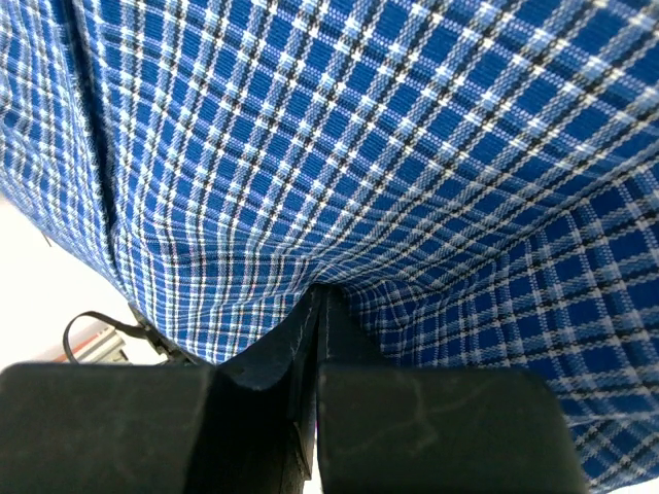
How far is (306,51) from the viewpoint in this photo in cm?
7.1

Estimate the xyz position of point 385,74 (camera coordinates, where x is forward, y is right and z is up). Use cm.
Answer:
(7.0, 0.8, 2.9)

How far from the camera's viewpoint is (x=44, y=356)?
611mm

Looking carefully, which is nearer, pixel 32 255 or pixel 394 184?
pixel 394 184

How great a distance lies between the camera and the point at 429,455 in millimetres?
29

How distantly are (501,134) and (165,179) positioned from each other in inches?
3.05

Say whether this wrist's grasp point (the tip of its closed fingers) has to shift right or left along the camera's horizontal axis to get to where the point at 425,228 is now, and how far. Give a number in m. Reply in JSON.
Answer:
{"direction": "right", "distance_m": 0.026}

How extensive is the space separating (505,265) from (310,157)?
0.05 m

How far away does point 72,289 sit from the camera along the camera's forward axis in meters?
0.59

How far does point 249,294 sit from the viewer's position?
142mm

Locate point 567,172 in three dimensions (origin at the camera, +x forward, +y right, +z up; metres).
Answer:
(0.074, 0.042, 0.013)

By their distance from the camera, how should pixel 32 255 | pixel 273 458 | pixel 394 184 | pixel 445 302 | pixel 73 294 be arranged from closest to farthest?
pixel 273 458 < pixel 394 184 < pixel 445 302 < pixel 32 255 < pixel 73 294

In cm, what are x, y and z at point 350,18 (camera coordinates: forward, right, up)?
(6.4, 0.2, 3.6)

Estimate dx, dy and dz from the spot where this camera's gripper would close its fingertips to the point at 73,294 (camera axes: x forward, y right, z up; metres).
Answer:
(0.444, -0.387, -0.056)

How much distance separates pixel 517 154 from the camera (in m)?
0.07

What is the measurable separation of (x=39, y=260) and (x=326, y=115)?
597 millimetres

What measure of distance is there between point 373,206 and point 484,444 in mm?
66

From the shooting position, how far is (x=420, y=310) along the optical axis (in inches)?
4.55

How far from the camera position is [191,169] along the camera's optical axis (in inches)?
3.75

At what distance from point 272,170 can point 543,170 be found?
55 mm

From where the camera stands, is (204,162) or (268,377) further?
(204,162)

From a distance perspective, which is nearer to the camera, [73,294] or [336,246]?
[336,246]

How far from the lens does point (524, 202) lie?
0.08 metres

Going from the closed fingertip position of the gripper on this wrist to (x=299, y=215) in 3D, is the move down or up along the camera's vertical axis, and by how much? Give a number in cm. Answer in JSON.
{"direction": "up", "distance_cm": 2.6}

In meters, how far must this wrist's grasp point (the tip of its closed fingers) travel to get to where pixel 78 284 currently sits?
0.57

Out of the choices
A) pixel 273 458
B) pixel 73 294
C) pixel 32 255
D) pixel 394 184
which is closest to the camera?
pixel 273 458
